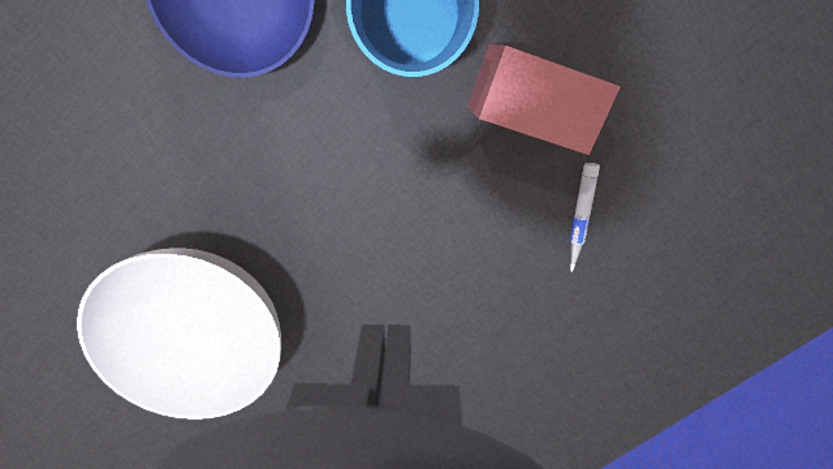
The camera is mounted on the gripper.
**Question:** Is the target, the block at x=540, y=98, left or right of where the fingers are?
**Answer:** Right.

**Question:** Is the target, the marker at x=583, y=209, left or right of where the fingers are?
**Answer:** Right.

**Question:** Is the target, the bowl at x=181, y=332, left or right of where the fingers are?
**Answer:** Left.

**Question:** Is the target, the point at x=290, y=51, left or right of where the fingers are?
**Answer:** Left.

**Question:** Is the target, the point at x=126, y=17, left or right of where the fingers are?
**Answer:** Left.

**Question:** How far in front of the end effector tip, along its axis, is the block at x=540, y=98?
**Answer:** ~25.3 cm.

